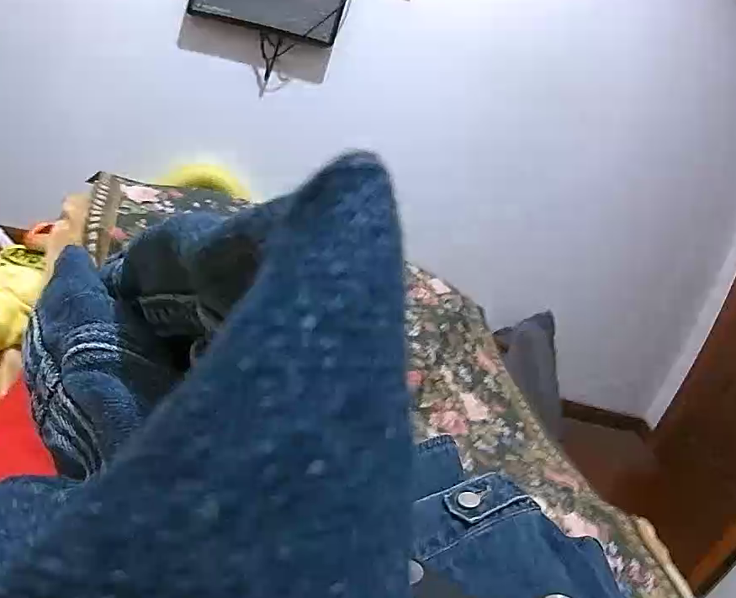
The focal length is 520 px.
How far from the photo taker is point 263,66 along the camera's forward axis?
1.286m

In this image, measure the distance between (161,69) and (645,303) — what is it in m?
1.881

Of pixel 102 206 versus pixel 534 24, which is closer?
pixel 102 206

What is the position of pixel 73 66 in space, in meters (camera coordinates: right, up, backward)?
(-0.766, 0.671, -1.157)

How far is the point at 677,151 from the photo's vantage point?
63.99 inches

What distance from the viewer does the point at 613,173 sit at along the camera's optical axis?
1.614m

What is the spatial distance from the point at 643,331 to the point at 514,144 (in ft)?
3.252

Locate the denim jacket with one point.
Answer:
(234,474)

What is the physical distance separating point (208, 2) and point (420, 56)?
592 mm

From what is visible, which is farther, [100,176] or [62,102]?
[62,102]

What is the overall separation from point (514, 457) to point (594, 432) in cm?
161.9

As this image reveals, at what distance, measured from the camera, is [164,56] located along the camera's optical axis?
121.4 cm

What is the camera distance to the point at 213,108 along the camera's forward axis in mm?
1304

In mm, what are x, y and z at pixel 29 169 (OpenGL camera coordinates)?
(-954, 405, -1239)

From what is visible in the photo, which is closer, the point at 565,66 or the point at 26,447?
the point at 26,447

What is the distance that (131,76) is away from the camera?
1213 millimetres

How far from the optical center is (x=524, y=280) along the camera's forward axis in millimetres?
1717

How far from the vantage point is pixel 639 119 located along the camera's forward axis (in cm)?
154.6
